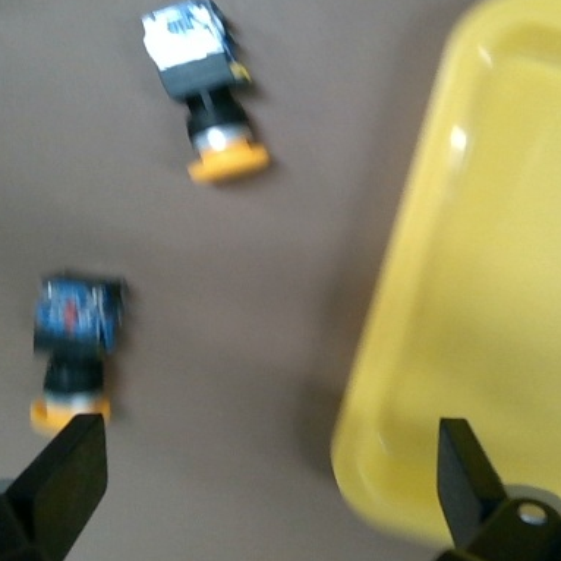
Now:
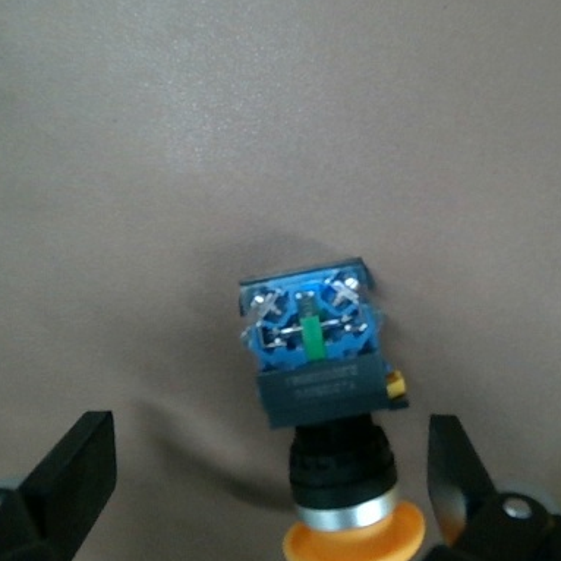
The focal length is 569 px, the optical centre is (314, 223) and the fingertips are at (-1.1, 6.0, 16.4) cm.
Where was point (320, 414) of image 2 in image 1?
[199, 88]
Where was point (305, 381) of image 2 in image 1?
[186, 70]
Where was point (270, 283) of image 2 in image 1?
[156, 13]
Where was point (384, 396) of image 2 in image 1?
[231, 75]
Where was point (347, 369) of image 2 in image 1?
[204, 59]
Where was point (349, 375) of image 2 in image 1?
[205, 62]
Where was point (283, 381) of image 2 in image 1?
[175, 72]
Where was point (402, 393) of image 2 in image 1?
[244, 75]
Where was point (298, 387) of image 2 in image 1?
[183, 74]
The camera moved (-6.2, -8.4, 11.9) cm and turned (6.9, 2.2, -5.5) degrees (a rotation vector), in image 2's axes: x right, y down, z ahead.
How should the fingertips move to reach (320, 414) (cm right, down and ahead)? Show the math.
Match in image 1: (199, 88)
Lens distortion: small
Without the rotation = (199, 88) rotated by (-6.9, -2.2, 5.5) degrees = (189, 147)
Disparity in y = 147 - 414 = -267 px
Pixels from centre = 147 - 223 = -76 px
Depth = (focal length × move down - pixels from centre × move ahead) / disparity = (569 × (-8.4) - (-76) × 11.9) / (-267) = (-4779.6 - (-904.4)) / (-267) = -3875.2 / (-267) = 14.5 cm
Right of the camera = (x - centre x) × depth / focal length = (320 - 314) × 14.5 / 569 = 0.2 cm
Down from the camera = (y - centre y) × depth / focal length = (414 - 223) × 14.5 / 569 = 4.9 cm
From the fingertips = (right, down, depth) - fingertips = (0.2, 4.9, 14.5) - (-1.1, 6.0, 16.4) = (1.3, -1.1, -1.9) cm
If I closed now, would that point be between the fingertips? maybe
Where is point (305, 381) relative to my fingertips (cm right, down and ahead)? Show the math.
Match in image 1: (186, 70)
Lens distortion: small
Without the rotation = (186, 70) rotated by (-6.9, -2.2, 5.5) degrees = (178, 128)
Disparity in y = 128 - 381 = -253 px
Pixels from centre = 128 - 223 = -95 px
Depth = (focal length × move down - pixels from centre × move ahead) / disparity = (569 × (-8.4) - (-95) × 11.9) / (-253) = (-4779.6 - (-1130.5)) / (-253) = -3649.1 / (-253) = 14.4 cm
Right of the camera = (x - centre x) × depth / focal length = (305 - 314) × 14.4 / 569 = -0.2 cm
Down from the camera = (y - centre y) × depth / focal length = (381 - 223) × 14.4 / 569 = 4.0 cm
From the fingertips = (right, down, depth) - fingertips = (-0.2, 4.0, 14.4) - (-1.1, 6.0, 16.4) = (0.9, -2.0, -2.0) cm
If I closed now, would that point be between the fingertips? no
